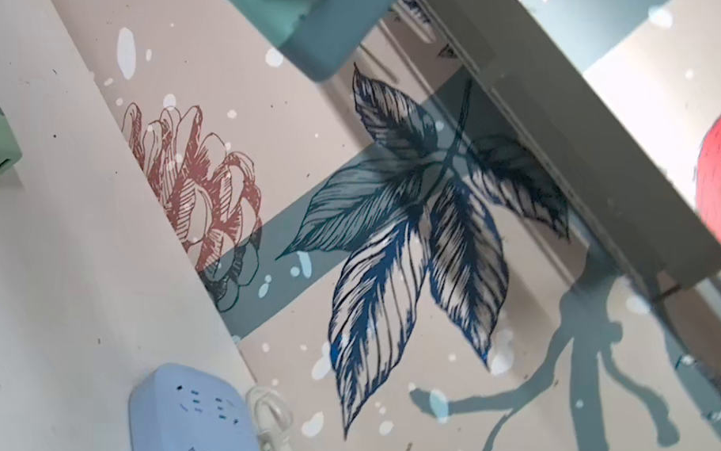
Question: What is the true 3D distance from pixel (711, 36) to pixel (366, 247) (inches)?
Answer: Just about 15.8 inches.

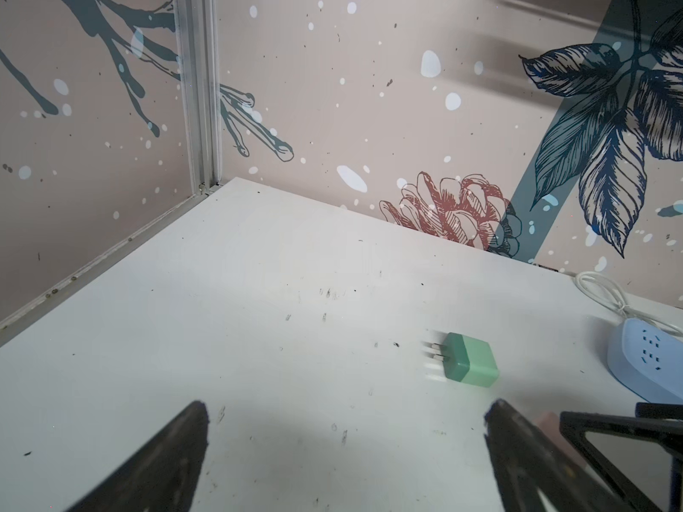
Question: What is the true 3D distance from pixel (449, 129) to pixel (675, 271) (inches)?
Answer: Just about 18.9 inches.

